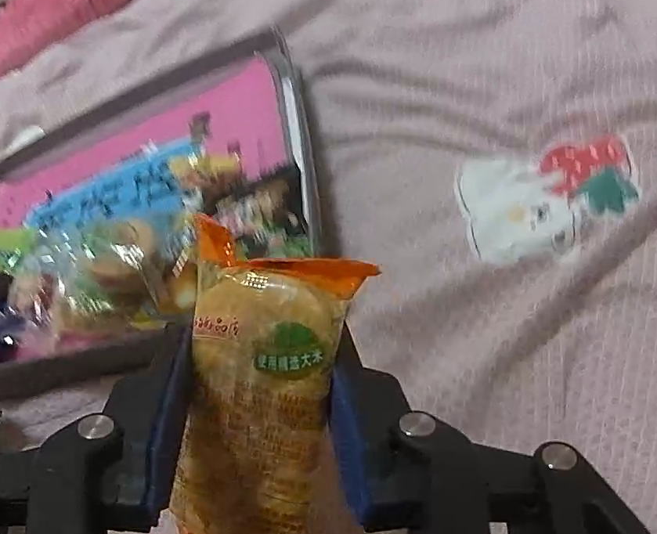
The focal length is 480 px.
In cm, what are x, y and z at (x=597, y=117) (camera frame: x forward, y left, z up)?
(20.3, -13.6, 6.8)

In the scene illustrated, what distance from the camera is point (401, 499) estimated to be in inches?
2.74

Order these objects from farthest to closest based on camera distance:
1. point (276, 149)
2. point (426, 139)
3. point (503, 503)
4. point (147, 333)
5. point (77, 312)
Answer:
1. point (276, 149)
2. point (426, 139)
3. point (77, 312)
4. point (147, 333)
5. point (503, 503)

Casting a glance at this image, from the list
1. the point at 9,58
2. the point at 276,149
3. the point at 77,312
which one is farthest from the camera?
the point at 9,58

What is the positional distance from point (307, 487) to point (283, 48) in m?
0.269

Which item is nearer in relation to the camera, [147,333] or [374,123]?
[147,333]

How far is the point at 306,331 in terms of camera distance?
0.102 m

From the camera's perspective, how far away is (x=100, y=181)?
0.319 metres

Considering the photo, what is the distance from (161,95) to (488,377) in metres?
0.307

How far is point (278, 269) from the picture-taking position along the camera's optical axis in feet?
0.360

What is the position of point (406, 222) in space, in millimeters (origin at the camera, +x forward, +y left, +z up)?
(211, -34, 19)

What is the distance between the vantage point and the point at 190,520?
0.111 meters

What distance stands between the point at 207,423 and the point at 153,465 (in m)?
0.034

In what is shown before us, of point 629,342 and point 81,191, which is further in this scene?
point 81,191

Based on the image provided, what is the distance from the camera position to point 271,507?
0.104 m

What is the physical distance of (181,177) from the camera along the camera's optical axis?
240 millimetres

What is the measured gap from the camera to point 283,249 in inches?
7.85

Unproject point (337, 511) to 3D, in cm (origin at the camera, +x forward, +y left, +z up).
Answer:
(14.6, -0.6, -8.2)

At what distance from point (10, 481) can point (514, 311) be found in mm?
159

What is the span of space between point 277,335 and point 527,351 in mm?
97

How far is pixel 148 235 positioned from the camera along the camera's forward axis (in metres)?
0.199

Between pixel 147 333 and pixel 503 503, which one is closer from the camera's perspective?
pixel 503 503

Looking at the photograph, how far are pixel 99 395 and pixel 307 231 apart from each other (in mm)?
126
